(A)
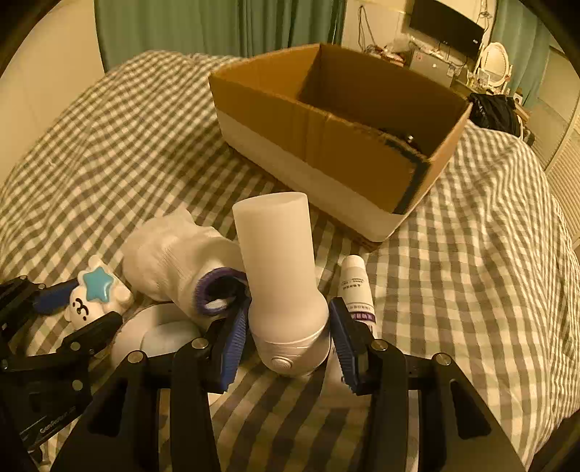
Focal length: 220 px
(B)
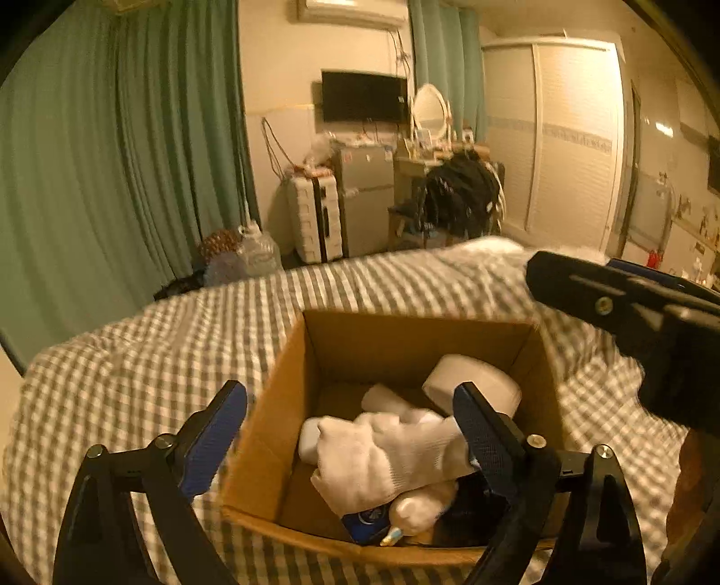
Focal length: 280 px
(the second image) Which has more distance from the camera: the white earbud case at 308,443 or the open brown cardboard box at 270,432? The white earbud case
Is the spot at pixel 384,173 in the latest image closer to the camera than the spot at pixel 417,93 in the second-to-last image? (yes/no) No
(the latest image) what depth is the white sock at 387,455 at ~17.1 cm
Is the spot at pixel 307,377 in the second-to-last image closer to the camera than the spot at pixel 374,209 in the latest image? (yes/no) Yes
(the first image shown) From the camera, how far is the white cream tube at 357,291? ~14.0 cm
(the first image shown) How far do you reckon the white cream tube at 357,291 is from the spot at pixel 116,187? ~26.9 cm
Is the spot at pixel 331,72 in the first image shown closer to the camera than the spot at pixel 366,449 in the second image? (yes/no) No
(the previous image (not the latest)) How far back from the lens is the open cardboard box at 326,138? ~12.7 cm
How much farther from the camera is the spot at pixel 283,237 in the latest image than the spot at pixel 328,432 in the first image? 200.9 cm
